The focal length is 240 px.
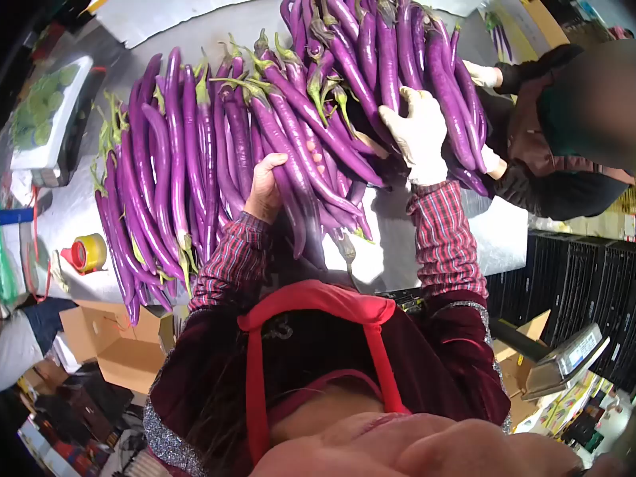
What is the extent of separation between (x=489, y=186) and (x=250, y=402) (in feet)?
2.429

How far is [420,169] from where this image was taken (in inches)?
13.09

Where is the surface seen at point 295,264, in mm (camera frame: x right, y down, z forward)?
(-54, 63, 585)

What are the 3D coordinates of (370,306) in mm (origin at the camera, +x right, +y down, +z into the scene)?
(67, 88, 302)

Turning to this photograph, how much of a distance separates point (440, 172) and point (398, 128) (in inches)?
3.78

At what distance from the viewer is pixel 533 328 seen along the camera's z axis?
1.837 ft

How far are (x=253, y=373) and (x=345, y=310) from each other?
0.422ft

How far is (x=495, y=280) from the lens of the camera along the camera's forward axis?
1.366m

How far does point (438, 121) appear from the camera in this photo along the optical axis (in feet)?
1.063

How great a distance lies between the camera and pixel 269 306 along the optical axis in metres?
0.284

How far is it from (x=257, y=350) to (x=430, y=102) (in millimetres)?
420

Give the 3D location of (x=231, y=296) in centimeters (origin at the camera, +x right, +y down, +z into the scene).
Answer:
(-14.0, 9.2, 37.1)

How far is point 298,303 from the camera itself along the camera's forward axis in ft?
0.921

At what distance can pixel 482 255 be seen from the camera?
60.5 cm

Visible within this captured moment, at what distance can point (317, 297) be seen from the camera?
29.2 cm

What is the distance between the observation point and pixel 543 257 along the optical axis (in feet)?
3.019

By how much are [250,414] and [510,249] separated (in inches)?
32.03
